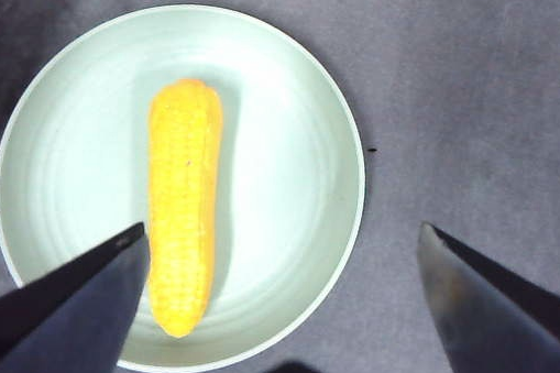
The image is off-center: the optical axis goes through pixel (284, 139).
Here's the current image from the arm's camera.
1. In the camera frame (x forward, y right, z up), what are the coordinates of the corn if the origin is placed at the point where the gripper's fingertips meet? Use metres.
(0.129, -0.052, 0.041)
